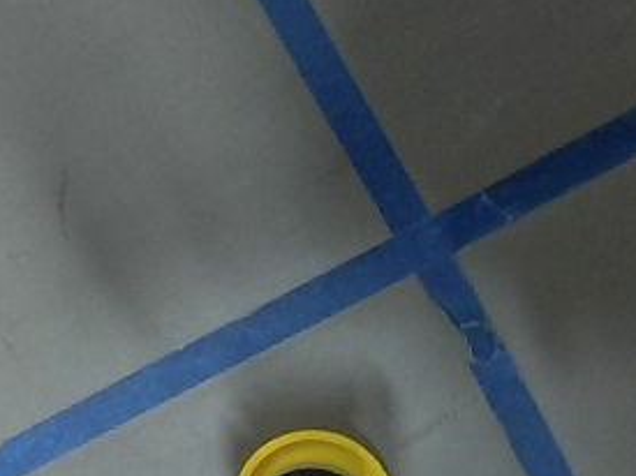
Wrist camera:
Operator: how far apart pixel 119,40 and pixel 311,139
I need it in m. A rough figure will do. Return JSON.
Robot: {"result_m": 0.05}
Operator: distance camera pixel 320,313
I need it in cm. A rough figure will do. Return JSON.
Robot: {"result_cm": 27}
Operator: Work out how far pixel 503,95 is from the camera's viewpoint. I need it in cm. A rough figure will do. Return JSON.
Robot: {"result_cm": 26}
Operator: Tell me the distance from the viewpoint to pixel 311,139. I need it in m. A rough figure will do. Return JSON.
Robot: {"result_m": 0.26}
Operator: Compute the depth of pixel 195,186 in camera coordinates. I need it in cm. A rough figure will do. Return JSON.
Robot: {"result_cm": 26}
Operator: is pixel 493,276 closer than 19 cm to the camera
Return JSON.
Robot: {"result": false}
